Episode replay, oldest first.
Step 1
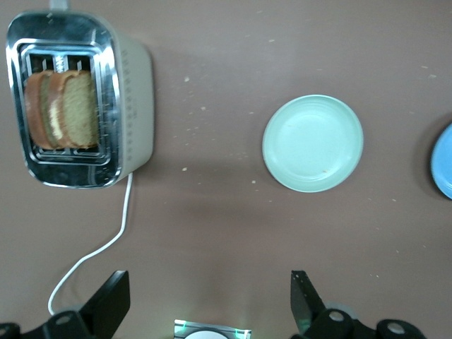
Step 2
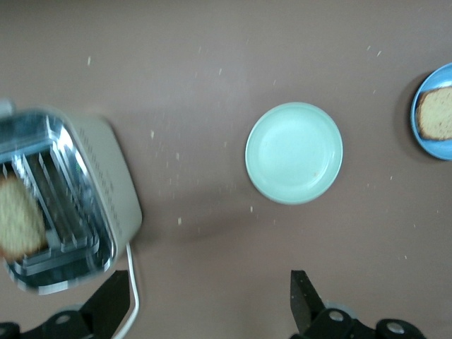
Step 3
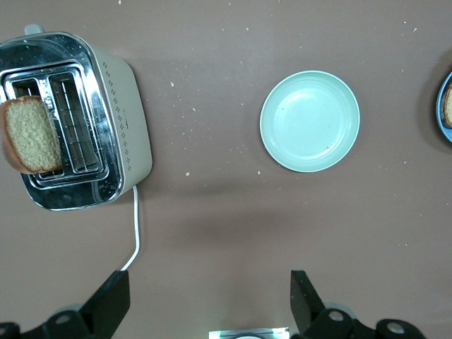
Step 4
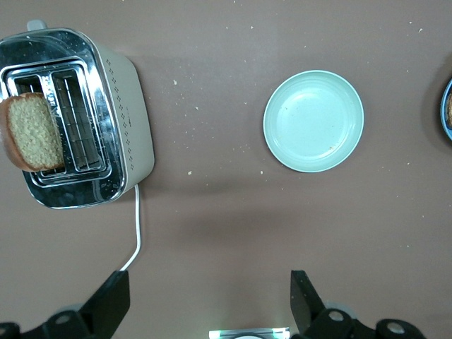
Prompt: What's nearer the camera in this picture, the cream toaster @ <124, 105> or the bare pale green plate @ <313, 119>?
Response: The cream toaster

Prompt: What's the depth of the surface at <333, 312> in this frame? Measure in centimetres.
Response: Roughly 10.4 centimeters

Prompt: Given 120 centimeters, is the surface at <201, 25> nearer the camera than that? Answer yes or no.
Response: Yes

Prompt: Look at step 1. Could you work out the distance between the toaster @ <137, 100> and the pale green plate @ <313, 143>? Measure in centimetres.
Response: Roughly 35.0 centimeters

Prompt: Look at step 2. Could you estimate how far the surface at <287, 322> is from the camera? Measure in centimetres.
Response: Roughly 61.8 centimeters

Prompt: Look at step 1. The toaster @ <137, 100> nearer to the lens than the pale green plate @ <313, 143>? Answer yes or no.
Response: Yes

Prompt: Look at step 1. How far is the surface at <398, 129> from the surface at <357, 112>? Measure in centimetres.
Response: Roughly 9.5 centimeters

